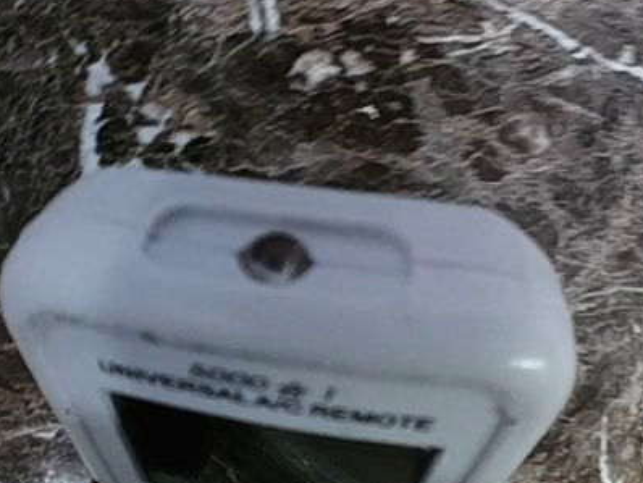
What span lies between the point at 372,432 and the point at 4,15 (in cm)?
15.7

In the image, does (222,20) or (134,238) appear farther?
(222,20)

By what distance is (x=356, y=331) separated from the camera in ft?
0.131

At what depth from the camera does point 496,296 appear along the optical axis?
0.041 metres

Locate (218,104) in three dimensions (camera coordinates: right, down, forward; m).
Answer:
(-0.030, -0.041, 0.159)

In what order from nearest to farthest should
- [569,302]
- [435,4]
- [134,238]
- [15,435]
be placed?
[134,238] → [15,435] → [435,4] → [569,302]

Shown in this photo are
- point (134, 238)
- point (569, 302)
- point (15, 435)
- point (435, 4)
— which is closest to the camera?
point (134, 238)

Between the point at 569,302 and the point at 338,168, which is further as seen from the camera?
the point at 569,302

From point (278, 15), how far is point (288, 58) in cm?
1.5

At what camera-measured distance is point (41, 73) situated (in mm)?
141

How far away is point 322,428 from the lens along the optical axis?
0.151 feet

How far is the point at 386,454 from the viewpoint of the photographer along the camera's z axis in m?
0.048

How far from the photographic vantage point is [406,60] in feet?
0.591

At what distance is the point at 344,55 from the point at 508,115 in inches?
2.65

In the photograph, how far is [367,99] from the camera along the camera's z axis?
0.576 ft

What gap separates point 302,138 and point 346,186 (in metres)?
0.020

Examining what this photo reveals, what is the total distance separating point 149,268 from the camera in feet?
0.131

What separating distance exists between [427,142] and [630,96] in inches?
4.59

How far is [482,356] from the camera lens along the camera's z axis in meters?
0.041

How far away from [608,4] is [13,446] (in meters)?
0.292

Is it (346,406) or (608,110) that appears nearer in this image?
(346,406)

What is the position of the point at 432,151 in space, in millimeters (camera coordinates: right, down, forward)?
(38, -30, 184)

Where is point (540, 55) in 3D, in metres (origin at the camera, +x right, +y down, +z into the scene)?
(0.089, -0.071, 0.201)
